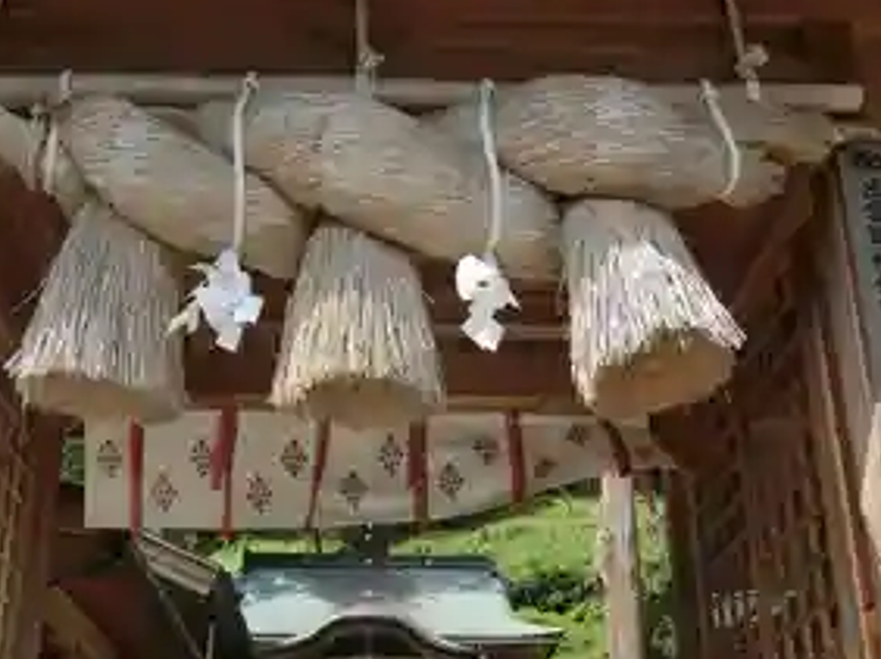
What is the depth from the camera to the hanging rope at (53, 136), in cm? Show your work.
Edges: (62, 70), (50, 196)
Physical size parallel to the image plane ≈ 35.3 cm
Apparent size = √((62 − 50)² + (196 − 70)²) = 127 px
Focal length ≈ 1190 px
Depth = focal length × physical size ÷ apparent size = 1190 × 35.3 ÷ 127 = 330.8 cm
